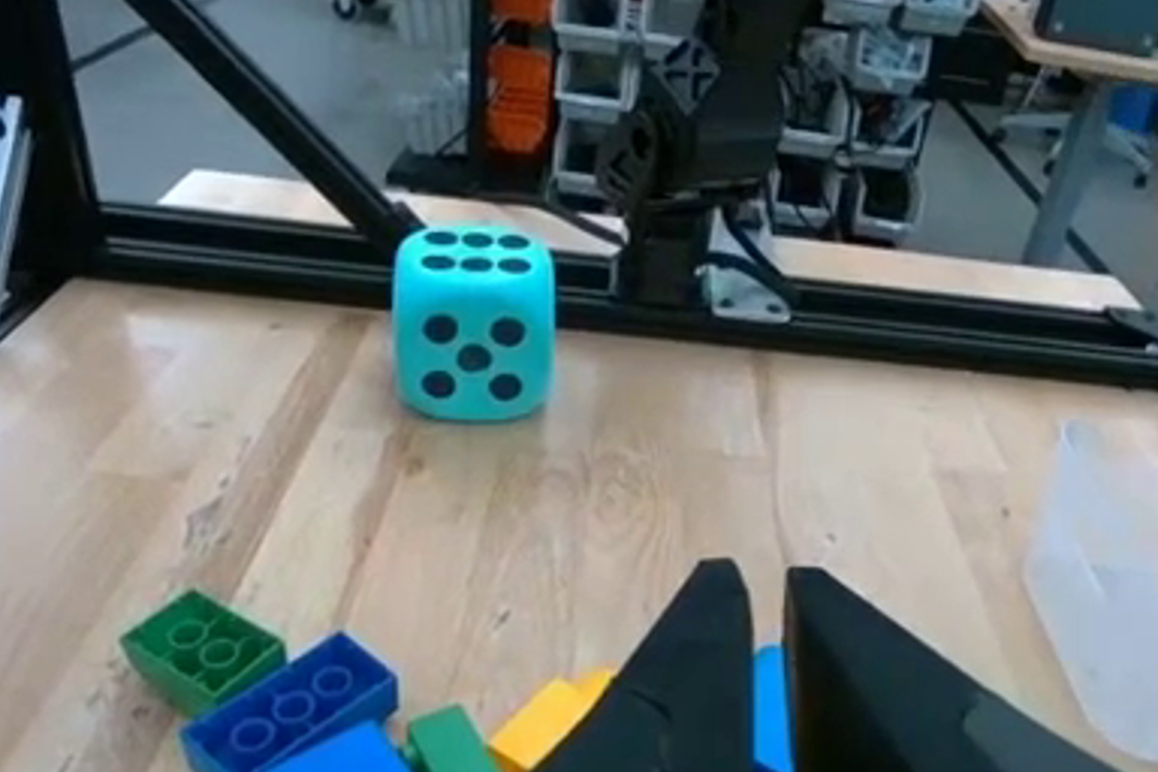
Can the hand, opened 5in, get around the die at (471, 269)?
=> Yes.
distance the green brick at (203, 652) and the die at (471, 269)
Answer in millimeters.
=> 232mm.
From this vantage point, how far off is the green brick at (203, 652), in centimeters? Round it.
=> 34cm.
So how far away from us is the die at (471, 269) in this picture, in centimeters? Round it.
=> 50cm.
